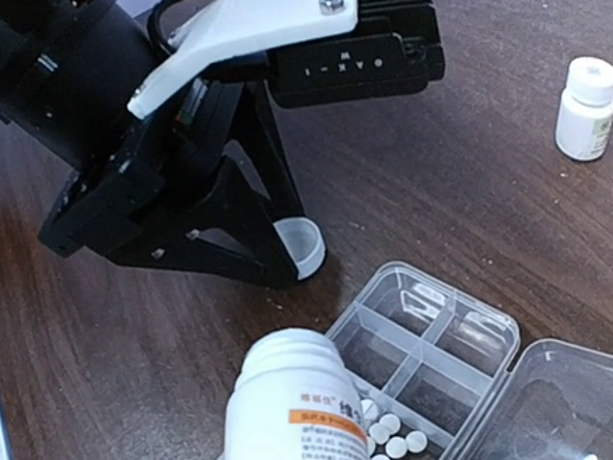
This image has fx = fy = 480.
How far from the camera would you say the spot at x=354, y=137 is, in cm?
Roughly 27.9 centimetres.
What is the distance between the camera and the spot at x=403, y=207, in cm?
23.5 centimetres, roughly.
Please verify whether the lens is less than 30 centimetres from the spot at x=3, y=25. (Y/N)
Y
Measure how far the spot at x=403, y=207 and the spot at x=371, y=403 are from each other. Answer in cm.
About 10.5 centimetres.
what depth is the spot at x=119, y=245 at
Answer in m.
Around 0.153 metres.
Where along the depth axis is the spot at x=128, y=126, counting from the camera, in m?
Maybe 0.148 metres.
